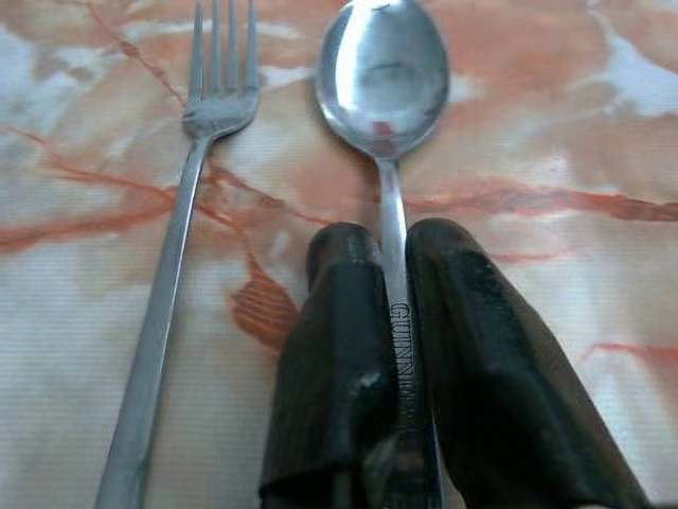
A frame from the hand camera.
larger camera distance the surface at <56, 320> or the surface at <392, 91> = surface at <392, 91>
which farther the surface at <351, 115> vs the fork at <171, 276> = surface at <351, 115>
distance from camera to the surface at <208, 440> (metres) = 0.08
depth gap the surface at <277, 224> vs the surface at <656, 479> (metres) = 0.03
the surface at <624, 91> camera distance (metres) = 0.13
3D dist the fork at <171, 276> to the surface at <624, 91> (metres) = 0.14
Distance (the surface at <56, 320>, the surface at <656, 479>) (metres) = 0.13
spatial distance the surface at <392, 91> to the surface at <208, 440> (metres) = 0.11
